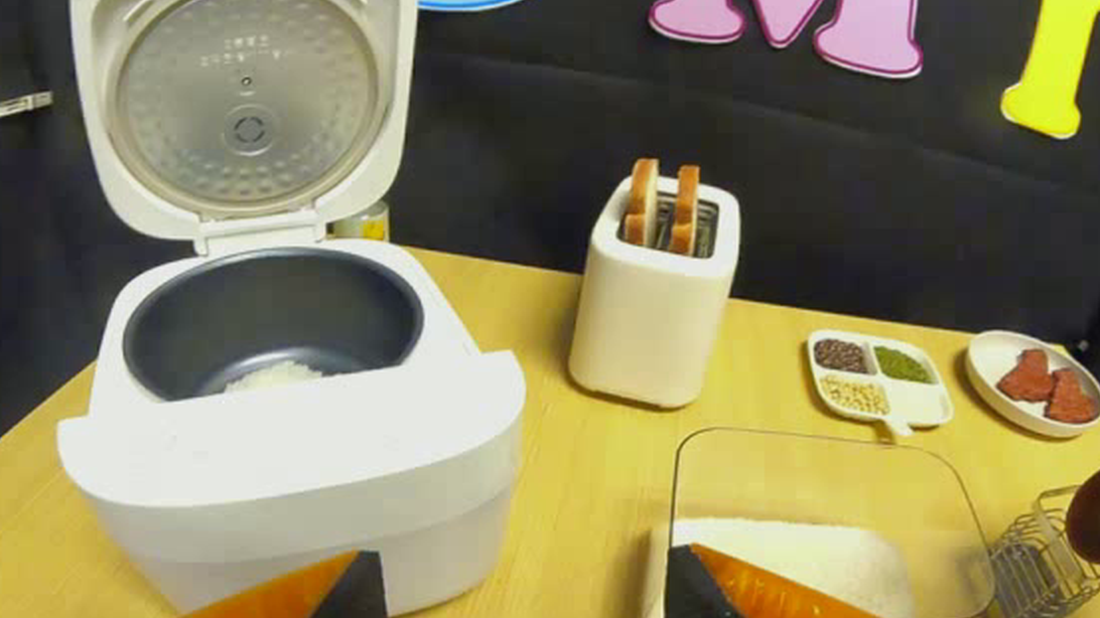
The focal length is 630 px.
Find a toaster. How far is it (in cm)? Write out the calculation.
Location: (654, 310)
Edges: (583, 274), (725, 305)
Span in pixels = √((725 - 583)² + (305 - 274)²) = 145 px
Actual span ≈ 11.5 cm
Depth = focal length · actual span / span in pixels = 630 · 11.5 / 145 = 50.0 cm
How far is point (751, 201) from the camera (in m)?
0.719
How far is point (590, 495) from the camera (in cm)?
43.7
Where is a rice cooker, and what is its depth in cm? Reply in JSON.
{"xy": [294, 460], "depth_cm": 22.9}
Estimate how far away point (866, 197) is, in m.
0.684
